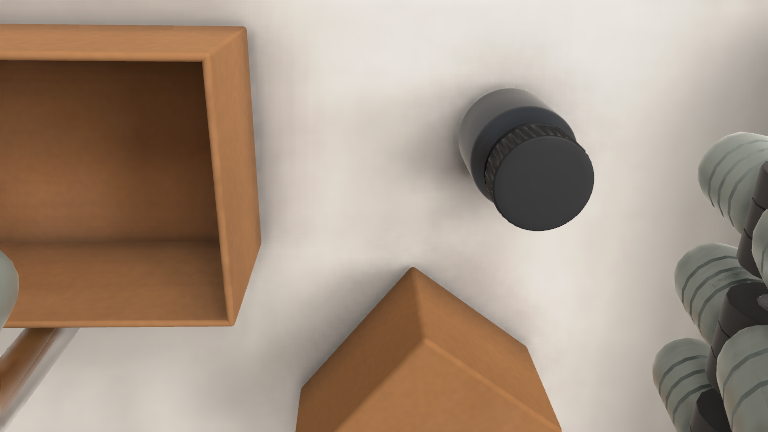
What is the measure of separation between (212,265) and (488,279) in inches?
7.27

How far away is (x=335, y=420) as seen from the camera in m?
0.38

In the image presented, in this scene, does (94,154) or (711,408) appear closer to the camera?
(711,408)

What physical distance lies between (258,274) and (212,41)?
0.574 ft

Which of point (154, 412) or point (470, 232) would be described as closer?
point (470, 232)

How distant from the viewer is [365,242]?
1.391ft

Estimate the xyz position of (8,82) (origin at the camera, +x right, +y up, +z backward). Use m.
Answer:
(-0.219, 0.078, -0.371)

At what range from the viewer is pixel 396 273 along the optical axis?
1.424 feet

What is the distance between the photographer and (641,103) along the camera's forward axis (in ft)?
1.29

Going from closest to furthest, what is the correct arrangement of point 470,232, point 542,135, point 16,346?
point 542,135 → point 16,346 → point 470,232

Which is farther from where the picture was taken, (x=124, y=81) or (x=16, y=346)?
(x=124, y=81)

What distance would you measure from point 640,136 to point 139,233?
0.33m

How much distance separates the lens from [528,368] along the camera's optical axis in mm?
425

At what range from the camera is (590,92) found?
1.277 ft

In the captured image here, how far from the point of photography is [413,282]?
411 millimetres

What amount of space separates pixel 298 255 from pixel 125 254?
108 mm

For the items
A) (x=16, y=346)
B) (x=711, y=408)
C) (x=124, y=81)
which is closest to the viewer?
(x=711, y=408)

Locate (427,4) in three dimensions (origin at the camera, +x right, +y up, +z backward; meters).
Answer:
(0.025, 0.122, -0.366)

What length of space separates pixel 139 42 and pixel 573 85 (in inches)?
9.73

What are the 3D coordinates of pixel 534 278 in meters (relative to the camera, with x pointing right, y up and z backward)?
(0.104, -0.043, -0.439)

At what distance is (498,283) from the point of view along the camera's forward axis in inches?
17.32

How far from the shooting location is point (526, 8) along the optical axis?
1.209 feet

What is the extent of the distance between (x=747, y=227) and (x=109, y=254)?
354 mm
